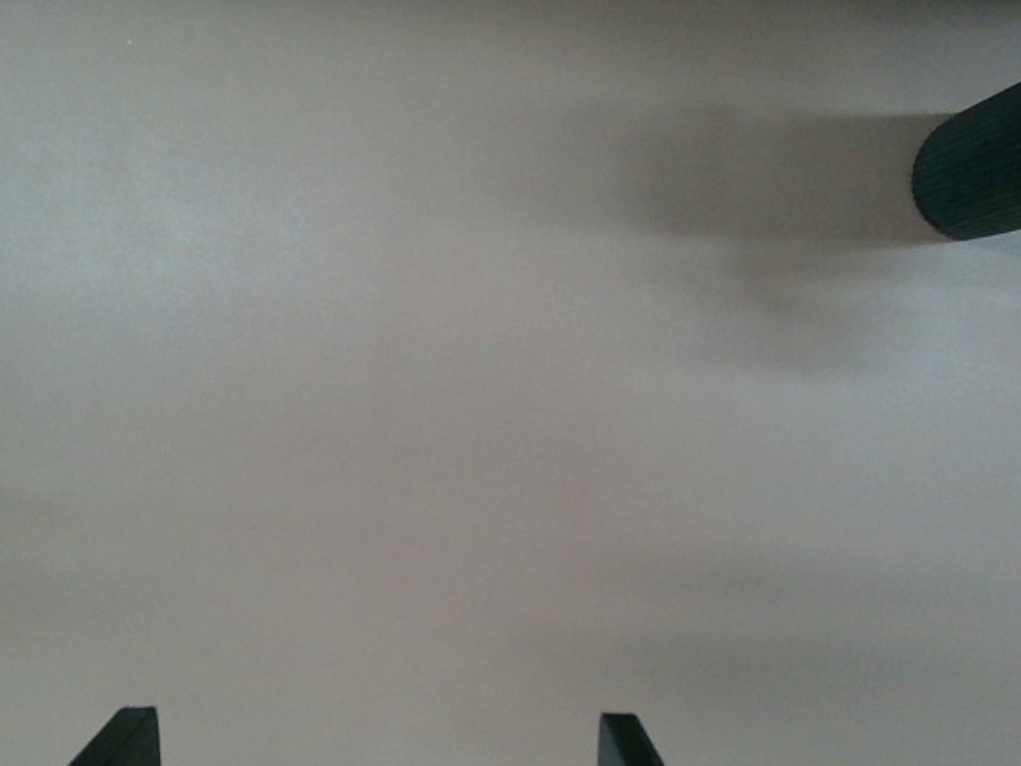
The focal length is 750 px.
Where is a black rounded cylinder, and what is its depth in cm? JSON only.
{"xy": [981, 168], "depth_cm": 48.1}
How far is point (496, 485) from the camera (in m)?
0.617
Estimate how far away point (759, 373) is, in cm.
59.7
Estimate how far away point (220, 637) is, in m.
0.644
